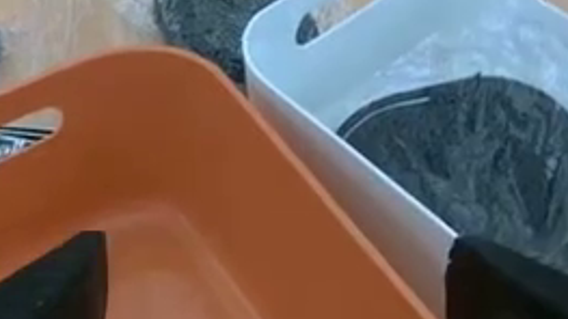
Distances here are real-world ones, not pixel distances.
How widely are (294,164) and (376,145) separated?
100mm

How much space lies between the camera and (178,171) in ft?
0.862

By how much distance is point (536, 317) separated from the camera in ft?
0.276

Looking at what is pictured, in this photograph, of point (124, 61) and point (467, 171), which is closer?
point (124, 61)

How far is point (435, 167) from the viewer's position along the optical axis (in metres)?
0.300

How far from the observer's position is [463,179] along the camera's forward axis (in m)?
0.302

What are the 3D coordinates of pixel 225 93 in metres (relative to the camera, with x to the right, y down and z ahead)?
(-0.020, -0.022, 0.226)

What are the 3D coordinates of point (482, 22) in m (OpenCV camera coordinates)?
(0.086, -0.061, 0.315)

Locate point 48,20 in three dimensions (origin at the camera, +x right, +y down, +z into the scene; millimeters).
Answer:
(-119, -71, 339)

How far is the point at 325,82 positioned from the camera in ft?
1.003

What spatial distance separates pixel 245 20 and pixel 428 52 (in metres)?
0.089

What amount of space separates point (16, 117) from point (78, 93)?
0.023 m

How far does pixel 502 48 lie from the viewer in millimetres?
315

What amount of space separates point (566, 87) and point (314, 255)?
0.155 meters

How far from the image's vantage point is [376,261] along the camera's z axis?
0.626 ft

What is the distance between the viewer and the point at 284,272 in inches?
9.30

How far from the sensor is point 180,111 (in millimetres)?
244

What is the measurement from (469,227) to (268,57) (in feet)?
0.353

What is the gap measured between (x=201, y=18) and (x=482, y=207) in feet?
0.523
